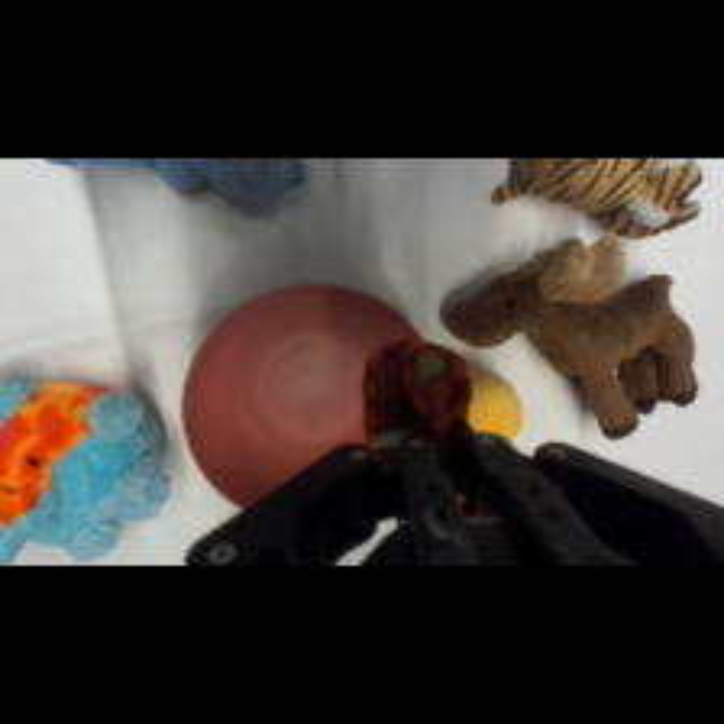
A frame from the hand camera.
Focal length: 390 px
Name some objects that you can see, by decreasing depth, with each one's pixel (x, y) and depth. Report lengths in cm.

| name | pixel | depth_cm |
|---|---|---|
| red bowl | [276, 386] | 31.2 |
| brown moose plush toy | [628, 350] | 30.7 |
| yellow ball | [496, 405] | 29.9 |
| striped tiger plush toy | [635, 198] | 27.7 |
| blue plush toy | [79, 467] | 25.0 |

